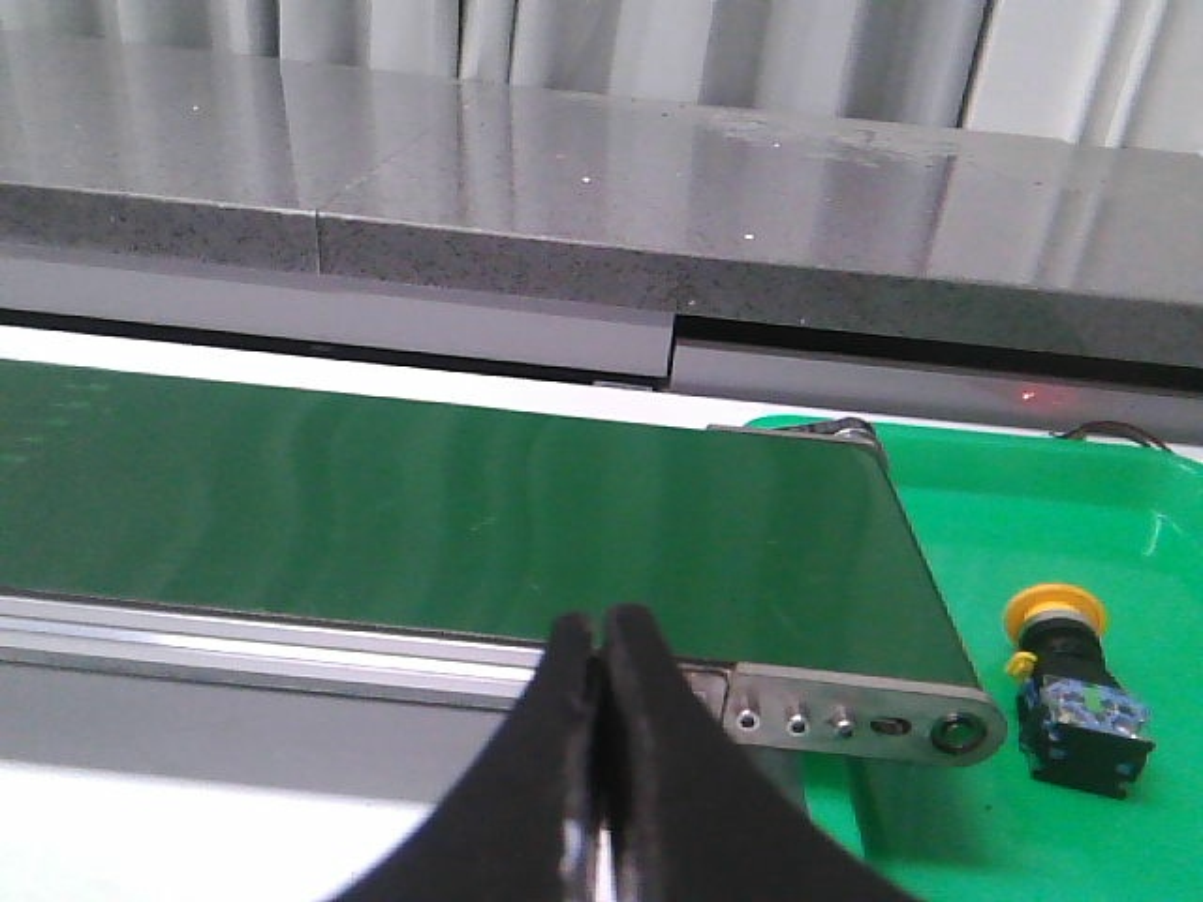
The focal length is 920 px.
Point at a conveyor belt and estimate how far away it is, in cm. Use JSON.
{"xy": [472, 525], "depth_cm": 32.4}
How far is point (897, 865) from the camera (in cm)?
29.1
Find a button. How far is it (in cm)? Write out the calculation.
Pixel: (1066, 679)
Edge pixels: (1062, 585), (1093, 793)
Span in pixels = √((1093 − 1062)² + (793 − 585)²) = 210 px
Physical span ≈ 8.2 cm
Distance = focal length × physical span ÷ span in pixels = 920 × 8.2 ÷ 210 = 35.9 cm
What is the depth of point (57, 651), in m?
0.278
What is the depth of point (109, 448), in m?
0.348
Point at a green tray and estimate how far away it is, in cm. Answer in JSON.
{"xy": [1055, 525], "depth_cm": 48.3}
